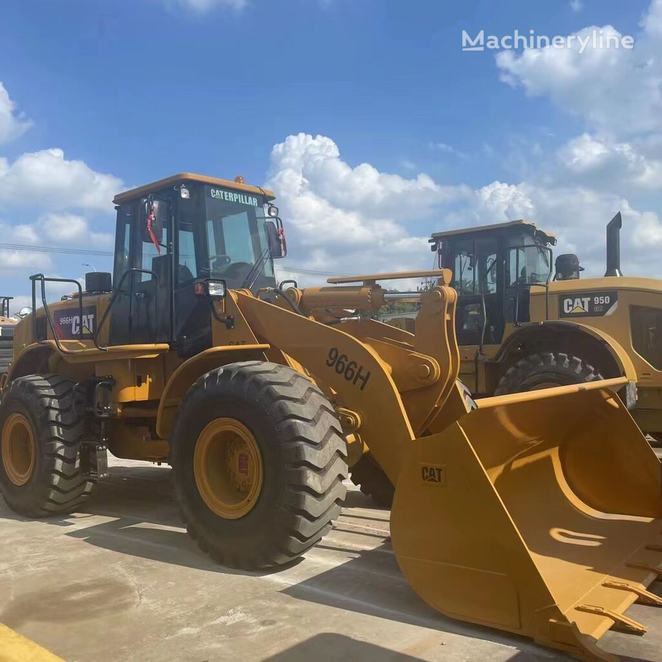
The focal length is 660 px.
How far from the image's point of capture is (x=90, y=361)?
20.1ft

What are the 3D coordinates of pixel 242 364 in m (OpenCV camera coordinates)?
(-0.63, 0.24, 4.71)

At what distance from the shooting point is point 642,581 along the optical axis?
3.62 meters

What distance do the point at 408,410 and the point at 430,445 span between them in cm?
150

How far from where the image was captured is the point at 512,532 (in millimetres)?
3176

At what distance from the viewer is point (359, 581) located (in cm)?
420

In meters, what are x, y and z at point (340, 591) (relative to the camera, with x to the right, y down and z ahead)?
(0.06, 1.59, 4.02)

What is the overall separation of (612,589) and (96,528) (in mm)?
4203

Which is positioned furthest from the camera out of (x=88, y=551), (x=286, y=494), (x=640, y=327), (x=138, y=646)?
(x=640, y=327)

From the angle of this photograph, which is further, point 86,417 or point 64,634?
point 86,417

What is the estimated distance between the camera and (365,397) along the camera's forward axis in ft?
14.8

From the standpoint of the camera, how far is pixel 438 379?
477 cm

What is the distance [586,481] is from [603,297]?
4277 millimetres

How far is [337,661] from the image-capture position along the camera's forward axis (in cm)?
313

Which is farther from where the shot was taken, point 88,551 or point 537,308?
point 537,308

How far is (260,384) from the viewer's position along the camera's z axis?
14.5 ft

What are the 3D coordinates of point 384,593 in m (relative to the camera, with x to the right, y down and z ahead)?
(0.32, 1.59, 3.98)

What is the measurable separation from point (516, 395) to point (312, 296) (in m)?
2.07

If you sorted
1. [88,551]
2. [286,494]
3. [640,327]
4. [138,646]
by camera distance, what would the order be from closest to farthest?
[138,646] < [286,494] < [88,551] < [640,327]

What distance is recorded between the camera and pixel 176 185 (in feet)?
20.1

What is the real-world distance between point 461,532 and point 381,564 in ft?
4.42

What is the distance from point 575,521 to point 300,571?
76.2 inches

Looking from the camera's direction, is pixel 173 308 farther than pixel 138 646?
Yes
